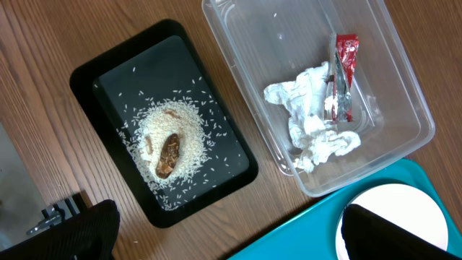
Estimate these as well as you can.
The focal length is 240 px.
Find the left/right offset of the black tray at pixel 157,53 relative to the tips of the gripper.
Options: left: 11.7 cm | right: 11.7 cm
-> left: 11.7 cm
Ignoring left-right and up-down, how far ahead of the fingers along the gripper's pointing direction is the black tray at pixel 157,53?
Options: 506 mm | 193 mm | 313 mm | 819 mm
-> 313 mm
